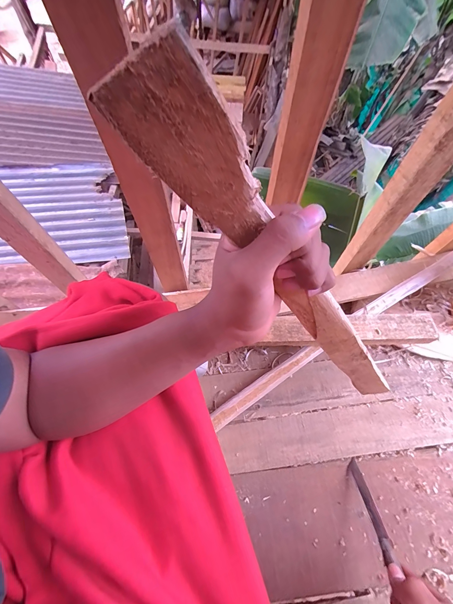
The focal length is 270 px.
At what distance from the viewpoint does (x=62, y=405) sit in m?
0.256

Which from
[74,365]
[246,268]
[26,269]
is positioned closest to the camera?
[246,268]

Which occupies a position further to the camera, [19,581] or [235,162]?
[19,581]

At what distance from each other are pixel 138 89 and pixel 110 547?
0.377 metres

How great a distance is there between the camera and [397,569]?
0.367 m

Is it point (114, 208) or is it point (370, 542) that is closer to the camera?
point (370, 542)

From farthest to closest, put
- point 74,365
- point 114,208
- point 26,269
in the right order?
point 114,208
point 26,269
point 74,365

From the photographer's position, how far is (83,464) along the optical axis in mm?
298

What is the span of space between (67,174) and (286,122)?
6.742ft

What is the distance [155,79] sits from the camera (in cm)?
10.4

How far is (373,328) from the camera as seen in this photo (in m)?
0.511

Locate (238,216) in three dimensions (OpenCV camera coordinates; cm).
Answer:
(0.7, -5.1, 16.3)

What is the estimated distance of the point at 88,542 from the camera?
0.269m

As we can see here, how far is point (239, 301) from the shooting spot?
17.7 cm

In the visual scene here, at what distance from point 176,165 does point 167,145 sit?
0.010m

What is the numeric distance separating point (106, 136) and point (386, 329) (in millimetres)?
530

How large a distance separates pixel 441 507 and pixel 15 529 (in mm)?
629

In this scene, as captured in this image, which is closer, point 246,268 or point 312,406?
point 246,268

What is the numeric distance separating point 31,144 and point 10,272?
3.894 feet

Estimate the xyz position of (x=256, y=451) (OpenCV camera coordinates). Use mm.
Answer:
(54, 275, 501)

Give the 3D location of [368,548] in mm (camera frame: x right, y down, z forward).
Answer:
(231, 403, 446)

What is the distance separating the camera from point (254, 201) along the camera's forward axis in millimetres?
154

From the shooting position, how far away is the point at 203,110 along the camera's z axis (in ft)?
0.368
